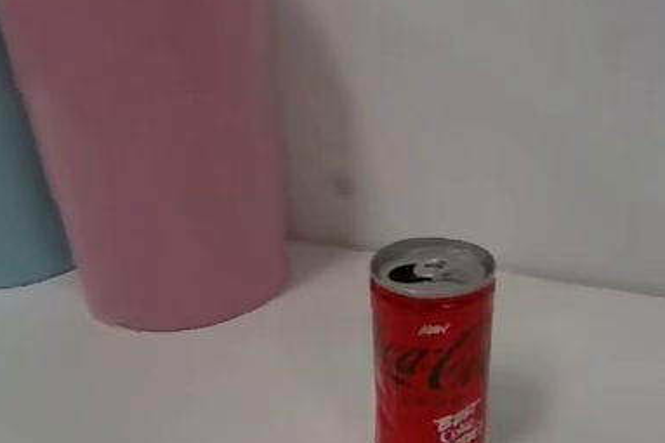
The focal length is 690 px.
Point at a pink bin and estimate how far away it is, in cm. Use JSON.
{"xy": [155, 129], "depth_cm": 37.9}
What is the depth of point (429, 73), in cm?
44.8
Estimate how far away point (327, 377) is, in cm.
38.9
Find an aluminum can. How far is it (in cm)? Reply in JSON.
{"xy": [433, 360], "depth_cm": 27.8}
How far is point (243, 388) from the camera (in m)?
0.385
